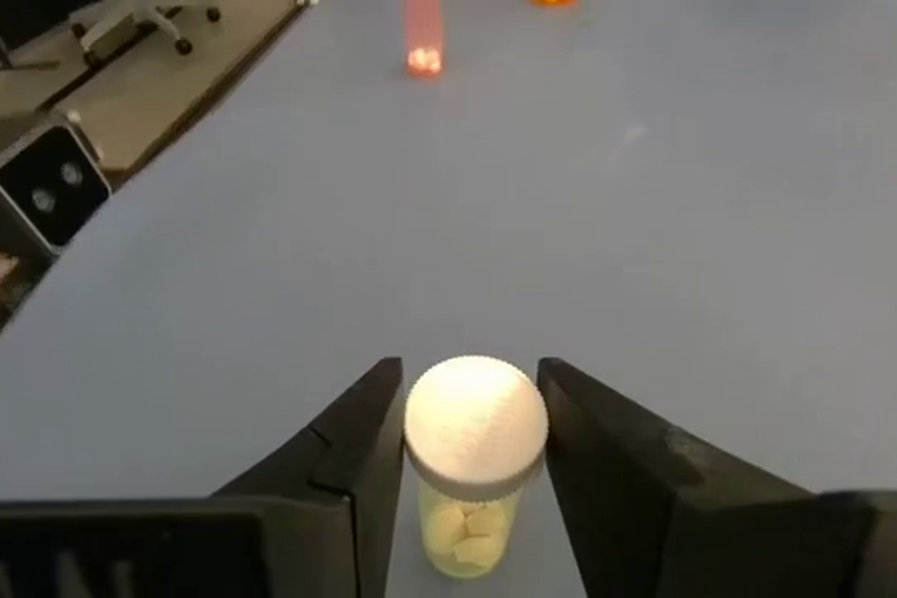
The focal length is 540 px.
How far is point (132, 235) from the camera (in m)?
0.238
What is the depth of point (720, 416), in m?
0.168
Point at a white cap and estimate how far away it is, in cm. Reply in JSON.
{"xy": [475, 417], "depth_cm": 9.5}
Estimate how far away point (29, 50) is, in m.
2.535
